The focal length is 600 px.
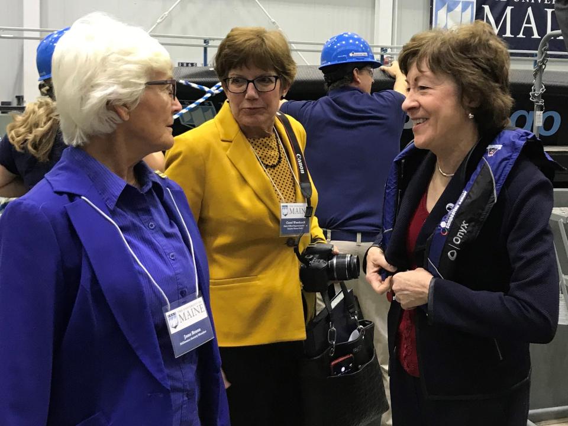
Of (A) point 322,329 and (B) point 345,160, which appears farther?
(B) point 345,160

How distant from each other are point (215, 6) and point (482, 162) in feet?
24.2

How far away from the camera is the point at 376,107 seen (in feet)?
8.82

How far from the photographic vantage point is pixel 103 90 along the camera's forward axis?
111cm

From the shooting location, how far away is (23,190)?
6.46 feet

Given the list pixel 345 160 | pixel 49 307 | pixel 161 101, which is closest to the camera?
pixel 49 307

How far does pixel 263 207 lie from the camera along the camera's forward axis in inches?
70.1

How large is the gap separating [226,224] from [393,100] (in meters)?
1.30

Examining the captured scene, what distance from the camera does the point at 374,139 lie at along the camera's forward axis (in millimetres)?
2689

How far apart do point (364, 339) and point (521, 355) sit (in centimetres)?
60

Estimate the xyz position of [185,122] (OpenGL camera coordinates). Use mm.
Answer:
(-529, 487, -3223)

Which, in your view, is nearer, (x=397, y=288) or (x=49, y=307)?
(x=49, y=307)

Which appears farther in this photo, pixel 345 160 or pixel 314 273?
pixel 345 160

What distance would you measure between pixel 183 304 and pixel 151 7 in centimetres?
754

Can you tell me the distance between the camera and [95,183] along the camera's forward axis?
3.67 feet

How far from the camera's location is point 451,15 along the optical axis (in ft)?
27.1

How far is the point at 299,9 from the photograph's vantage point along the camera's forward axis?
330 inches

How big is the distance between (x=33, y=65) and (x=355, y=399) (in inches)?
280

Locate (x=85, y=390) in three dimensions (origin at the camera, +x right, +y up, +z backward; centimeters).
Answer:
(-35, -31, -106)

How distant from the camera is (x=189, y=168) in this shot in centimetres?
174

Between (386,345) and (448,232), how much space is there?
1.72 meters

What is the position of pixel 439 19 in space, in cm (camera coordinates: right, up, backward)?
(216, 267, -831)

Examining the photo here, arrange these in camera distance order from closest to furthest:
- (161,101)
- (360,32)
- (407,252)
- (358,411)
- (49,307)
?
(49,307), (161,101), (407,252), (358,411), (360,32)
